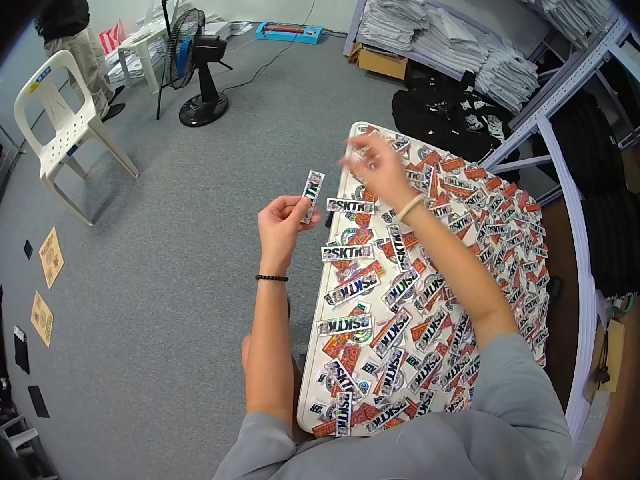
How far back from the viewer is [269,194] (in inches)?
37.69

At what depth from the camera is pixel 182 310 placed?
76.7 centimetres

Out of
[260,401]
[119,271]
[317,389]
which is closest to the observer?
[260,401]

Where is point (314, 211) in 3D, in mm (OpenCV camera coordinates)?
(-9, -45, 389)

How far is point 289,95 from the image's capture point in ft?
3.76

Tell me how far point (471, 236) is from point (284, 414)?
466 mm

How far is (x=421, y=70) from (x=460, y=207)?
151.2 cm

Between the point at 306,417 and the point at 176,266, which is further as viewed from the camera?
the point at 176,266

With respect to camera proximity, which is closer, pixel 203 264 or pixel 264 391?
pixel 264 391

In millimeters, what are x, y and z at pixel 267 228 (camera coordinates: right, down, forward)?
(-76, -17, 352)

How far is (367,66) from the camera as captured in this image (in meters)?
1.22

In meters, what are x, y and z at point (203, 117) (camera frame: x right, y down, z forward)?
(-0.613, -0.651, 1.073)

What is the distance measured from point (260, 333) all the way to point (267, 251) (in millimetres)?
118

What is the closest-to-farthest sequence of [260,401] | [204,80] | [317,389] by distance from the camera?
[260,401], [317,389], [204,80]

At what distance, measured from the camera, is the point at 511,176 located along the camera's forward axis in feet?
3.48

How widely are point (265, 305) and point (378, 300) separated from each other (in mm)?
174

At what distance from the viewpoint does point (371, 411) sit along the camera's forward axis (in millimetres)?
313

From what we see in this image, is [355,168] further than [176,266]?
No

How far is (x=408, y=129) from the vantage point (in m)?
1.06

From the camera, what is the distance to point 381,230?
407 mm

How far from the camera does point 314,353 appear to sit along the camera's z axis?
33.4 centimetres

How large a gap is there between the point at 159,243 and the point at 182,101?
33.51 inches

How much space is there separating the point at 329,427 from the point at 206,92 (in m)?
1.36
